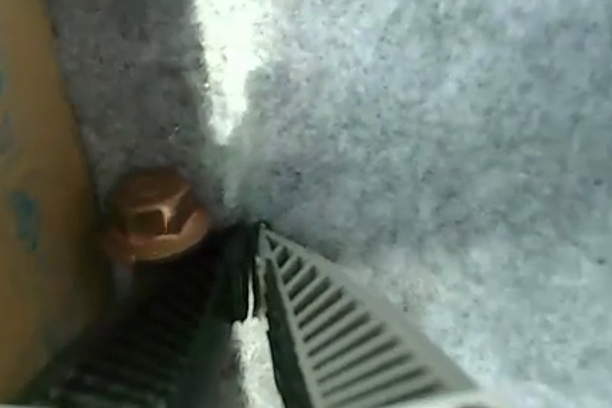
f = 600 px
Question: For a two-finger grasp, how wide is the copper-headed bolt?
Answer: Approximately 1.8cm.

Question: Say the depth of the copper-headed bolt.
Answer: Approximately 10.0cm.

